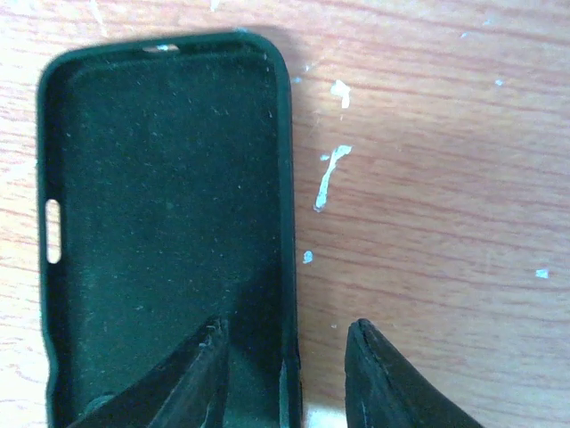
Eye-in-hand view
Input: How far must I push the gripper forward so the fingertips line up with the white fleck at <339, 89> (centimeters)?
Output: 3.6 centimeters more.
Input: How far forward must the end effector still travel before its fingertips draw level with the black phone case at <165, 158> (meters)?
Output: Roughly 0.032 meters ahead of the tips.
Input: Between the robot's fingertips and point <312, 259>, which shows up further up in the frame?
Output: Point <312, 259> is further up in the frame.
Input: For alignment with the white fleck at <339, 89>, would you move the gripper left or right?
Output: My answer: right.
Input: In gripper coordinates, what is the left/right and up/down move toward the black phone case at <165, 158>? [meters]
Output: Move the gripper 0.038 meters to the left and 0.039 meters up.
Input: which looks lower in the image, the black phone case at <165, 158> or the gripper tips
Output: The gripper tips are lower in the image.
